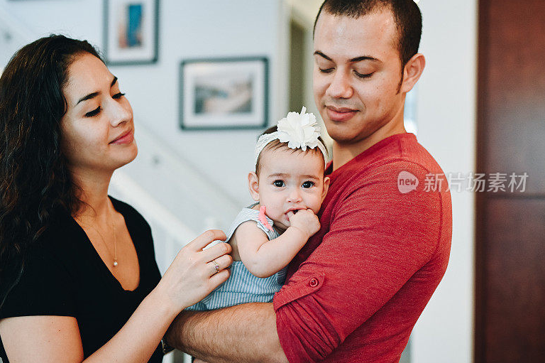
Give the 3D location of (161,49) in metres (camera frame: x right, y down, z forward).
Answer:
(-0.95, -1.13, 4.28)

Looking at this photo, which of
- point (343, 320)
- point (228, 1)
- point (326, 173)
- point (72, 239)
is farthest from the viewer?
point (228, 1)

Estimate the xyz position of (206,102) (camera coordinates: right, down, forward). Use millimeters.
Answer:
(-549, -659, 4186)

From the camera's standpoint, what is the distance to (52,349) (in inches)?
45.8

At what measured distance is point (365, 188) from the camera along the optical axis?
1.14m

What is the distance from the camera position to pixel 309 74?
17.5 ft

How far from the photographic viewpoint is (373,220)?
1.08m

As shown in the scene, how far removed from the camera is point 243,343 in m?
1.12

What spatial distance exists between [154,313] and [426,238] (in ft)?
2.24

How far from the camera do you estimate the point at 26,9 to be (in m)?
4.54

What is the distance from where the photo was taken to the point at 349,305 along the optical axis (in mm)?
1044

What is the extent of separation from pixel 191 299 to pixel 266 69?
3.04 meters

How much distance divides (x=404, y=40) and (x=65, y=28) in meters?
3.95

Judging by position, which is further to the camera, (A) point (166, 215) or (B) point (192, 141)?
(B) point (192, 141)

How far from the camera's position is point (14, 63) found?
1376 millimetres

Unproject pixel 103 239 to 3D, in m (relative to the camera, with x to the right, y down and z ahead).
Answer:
(-0.50, 0.17, 1.49)

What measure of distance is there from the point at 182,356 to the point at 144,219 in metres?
2.30

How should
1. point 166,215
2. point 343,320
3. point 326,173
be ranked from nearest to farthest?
point 343,320, point 326,173, point 166,215

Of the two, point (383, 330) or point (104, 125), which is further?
point (104, 125)

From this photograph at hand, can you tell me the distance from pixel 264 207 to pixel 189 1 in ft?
11.1

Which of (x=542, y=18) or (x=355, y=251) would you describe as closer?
(x=355, y=251)

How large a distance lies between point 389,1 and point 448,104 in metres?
1.57

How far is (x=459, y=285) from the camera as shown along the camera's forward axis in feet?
8.81
